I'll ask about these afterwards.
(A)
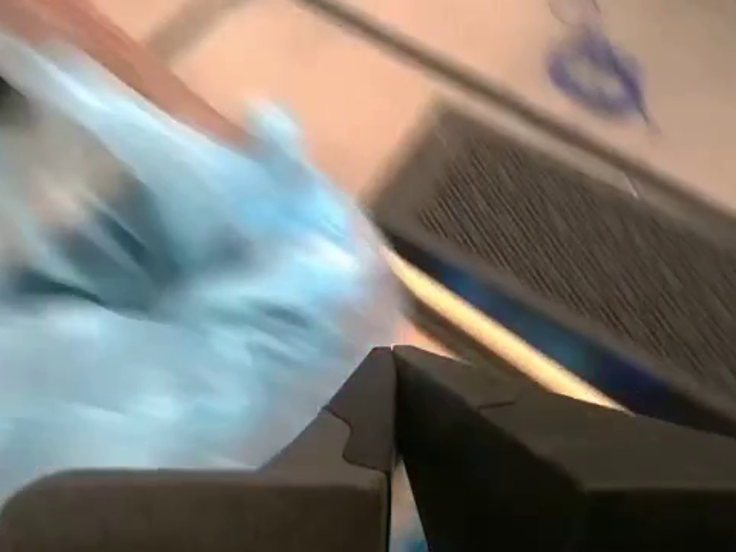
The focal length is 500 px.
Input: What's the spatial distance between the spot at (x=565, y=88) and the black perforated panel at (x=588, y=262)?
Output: 102.1 cm
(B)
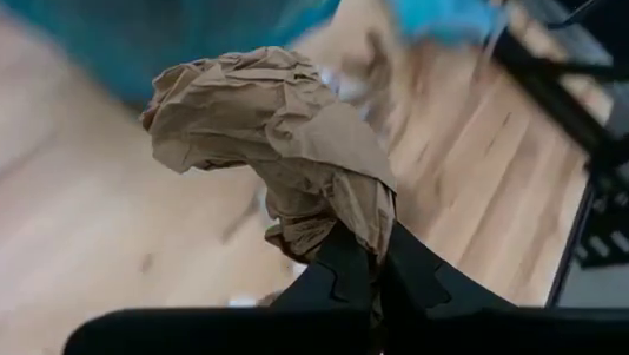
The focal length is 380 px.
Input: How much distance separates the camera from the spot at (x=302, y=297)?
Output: 6.2 cm
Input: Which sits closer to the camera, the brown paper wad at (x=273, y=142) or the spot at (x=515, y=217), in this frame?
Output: The brown paper wad at (x=273, y=142)
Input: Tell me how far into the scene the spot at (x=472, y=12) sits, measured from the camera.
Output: 51.8 cm
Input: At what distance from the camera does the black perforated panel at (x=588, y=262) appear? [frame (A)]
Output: 67.9 cm
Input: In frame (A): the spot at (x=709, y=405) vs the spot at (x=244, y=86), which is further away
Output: The spot at (x=244, y=86)
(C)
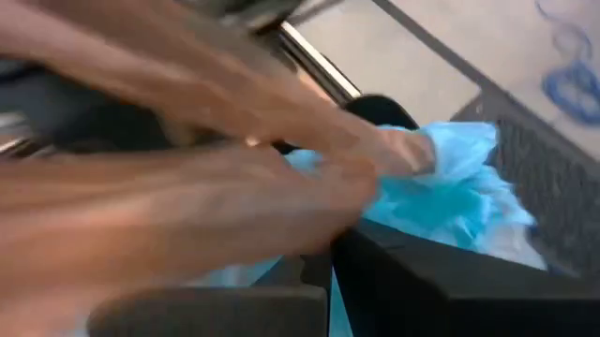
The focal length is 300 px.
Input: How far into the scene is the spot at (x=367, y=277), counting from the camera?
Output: 6.7 cm
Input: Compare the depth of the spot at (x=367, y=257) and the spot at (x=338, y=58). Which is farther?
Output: The spot at (x=338, y=58)
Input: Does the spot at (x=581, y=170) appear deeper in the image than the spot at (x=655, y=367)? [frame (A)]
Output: Yes
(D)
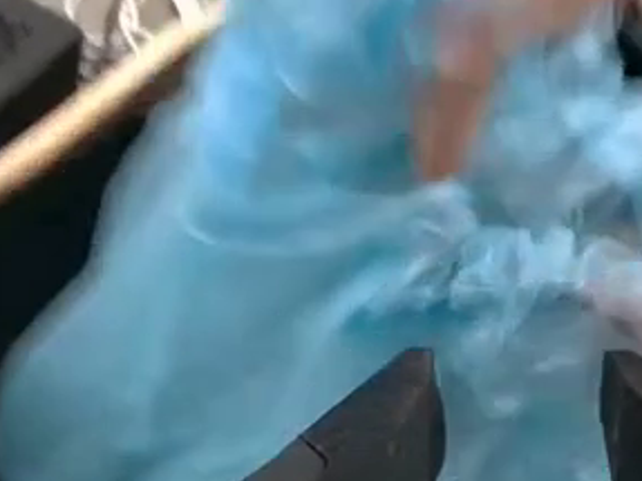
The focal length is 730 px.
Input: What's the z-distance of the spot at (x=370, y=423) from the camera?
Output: 7.8 cm
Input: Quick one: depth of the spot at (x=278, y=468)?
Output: 7.0 cm
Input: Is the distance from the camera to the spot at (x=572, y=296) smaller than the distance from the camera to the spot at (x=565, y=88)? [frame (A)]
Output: Yes
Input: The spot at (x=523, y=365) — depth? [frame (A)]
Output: 41.3 cm
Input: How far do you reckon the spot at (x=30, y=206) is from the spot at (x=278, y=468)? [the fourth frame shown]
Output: 14.4 cm
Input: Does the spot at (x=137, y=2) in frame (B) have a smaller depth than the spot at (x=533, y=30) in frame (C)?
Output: Yes
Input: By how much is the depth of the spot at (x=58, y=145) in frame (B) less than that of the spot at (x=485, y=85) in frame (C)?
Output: 101.0 cm
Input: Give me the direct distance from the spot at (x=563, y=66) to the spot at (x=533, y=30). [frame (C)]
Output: 24.8 cm
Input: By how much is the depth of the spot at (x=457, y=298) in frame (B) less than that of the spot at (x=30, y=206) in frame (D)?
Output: 13.4 cm
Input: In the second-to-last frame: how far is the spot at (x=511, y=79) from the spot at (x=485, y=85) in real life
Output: 12.5 cm
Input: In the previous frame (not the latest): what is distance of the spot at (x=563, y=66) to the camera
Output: 136.6 cm
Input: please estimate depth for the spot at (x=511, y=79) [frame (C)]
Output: 136.5 cm
